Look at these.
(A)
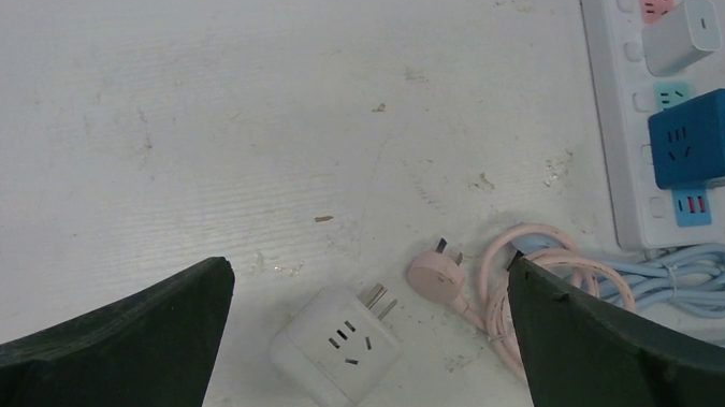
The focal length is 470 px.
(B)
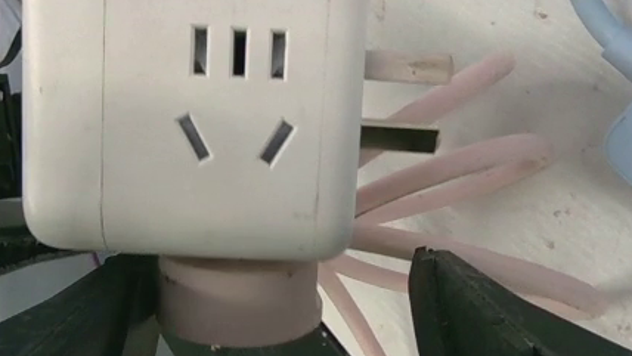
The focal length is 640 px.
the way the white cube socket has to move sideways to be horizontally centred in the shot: right.
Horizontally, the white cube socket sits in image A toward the right.
